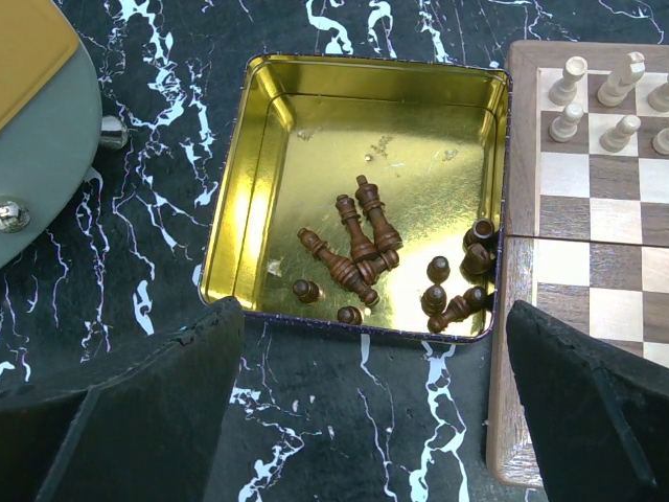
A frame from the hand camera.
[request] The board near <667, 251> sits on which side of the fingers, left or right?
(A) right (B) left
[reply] (A)
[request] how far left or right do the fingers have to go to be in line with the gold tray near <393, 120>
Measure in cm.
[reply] 1.2 cm right.
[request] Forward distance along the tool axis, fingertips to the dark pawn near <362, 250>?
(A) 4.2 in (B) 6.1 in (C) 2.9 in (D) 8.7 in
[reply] (A)
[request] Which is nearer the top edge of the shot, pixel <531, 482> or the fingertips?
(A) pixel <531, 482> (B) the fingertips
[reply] (B)
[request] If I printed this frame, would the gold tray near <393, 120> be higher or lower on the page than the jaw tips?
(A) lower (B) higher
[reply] (B)
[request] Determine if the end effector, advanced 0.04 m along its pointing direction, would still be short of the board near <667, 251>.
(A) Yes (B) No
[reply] (A)
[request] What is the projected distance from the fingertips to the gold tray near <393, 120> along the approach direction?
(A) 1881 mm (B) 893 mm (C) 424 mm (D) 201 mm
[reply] (D)
